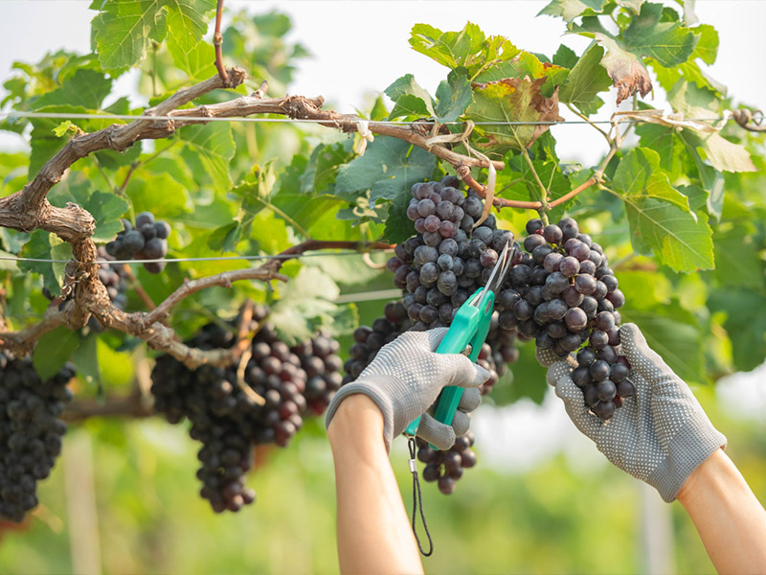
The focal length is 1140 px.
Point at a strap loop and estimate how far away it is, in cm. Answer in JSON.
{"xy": [417, 500], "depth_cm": 103.2}
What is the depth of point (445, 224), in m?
0.996
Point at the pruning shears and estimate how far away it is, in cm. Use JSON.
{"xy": [469, 333], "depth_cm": 95.7}
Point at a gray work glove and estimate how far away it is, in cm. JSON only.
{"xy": [643, 418], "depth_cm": 98.9}
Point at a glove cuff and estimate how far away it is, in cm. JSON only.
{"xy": [686, 456], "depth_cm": 95.3}
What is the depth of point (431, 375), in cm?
92.6
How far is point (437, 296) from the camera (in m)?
1.003
